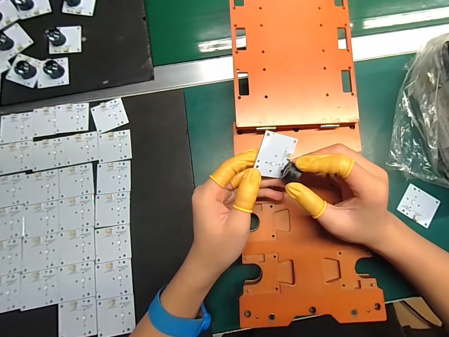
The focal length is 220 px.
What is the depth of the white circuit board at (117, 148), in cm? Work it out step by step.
Edges: (115, 131), (115, 161)
Real size ≈ 4.3 cm
Size in the image = 161 − 131 = 30 px
Depth = focal length × real size / size in the image = 220 × 4.3 / 30 = 31.5 cm
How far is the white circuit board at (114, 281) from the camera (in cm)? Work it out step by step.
Edges: (114, 260), (114, 297)
Real size ≈ 4.7 cm
Size in the image = 297 − 260 = 37 px
Depth = focal length × real size / size in the image = 220 × 4.7 / 37 = 27.9 cm
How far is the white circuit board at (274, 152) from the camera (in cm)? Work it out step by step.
Edges: (276, 132), (276, 178)
Real size ≈ 4.8 cm
Size in the image = 178 − 132 = 46 px
Depth = focal length × real size / size in the image = 220 × 4.8 / 46 = 23.0 cm
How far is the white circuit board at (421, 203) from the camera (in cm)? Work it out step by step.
Edges: (403, 195), (434, 215)
Real size ≈ 5.2 cm
Size in the image = √((434 − 403)² + (215 − 195)²) = 37 px
Depth = focal length × real size / size in the image = 220 × 5.2 / 37 = 30.9 cm
